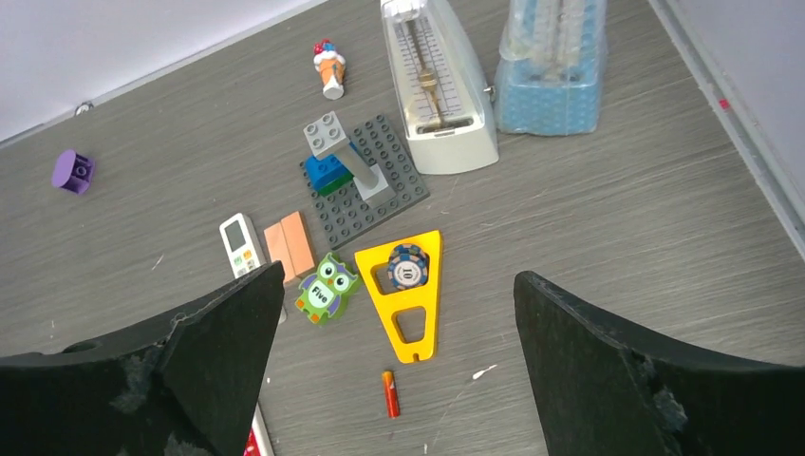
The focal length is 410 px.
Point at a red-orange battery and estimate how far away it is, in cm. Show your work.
Location: (392, 406)
Endpoints: (387, 370), (395, 417)
Size in the image = √((395 - 387)² + (417 - 370)²) = 48 px
True size ≈ 4.4 cm
Depth = focal length × true size / size in the image = 410 × 4.4 / 48 = 37.6 cm
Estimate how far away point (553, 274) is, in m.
0.398
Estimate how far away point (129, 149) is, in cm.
63.8
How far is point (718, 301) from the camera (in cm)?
35.1
